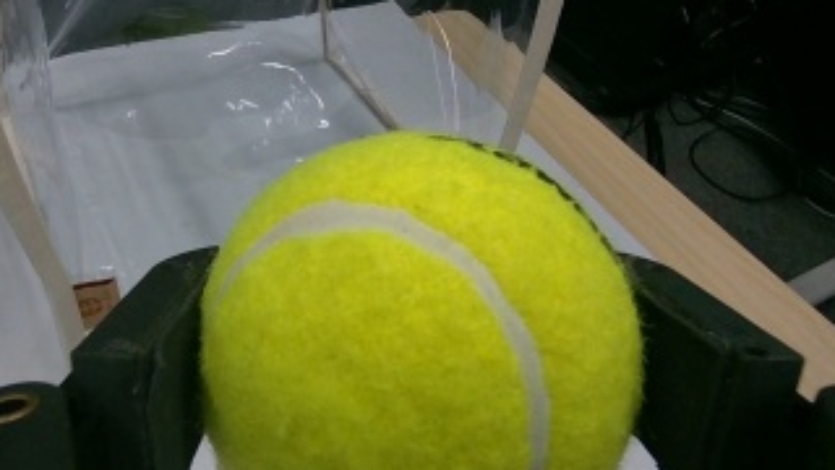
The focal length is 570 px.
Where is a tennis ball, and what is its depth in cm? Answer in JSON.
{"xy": [424, 332], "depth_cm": 6.3}
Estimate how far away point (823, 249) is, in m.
1.338
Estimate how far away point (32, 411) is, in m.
0.062
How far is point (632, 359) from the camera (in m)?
0.072
